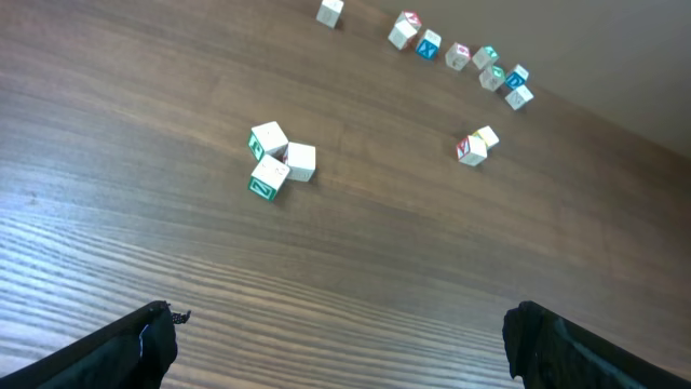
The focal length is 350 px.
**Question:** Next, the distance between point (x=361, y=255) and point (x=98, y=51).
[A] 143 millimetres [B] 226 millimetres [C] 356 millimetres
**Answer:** C

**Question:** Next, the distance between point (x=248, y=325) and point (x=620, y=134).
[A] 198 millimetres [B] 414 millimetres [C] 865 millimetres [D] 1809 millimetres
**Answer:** C

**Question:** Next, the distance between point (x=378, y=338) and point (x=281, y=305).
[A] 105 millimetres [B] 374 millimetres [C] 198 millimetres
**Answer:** A

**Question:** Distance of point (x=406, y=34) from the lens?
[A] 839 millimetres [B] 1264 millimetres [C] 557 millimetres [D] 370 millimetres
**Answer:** C

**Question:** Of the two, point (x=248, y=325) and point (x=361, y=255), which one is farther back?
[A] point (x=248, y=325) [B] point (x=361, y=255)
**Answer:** B

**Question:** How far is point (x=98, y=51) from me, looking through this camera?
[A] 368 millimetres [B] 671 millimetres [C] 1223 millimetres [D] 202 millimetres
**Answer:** A

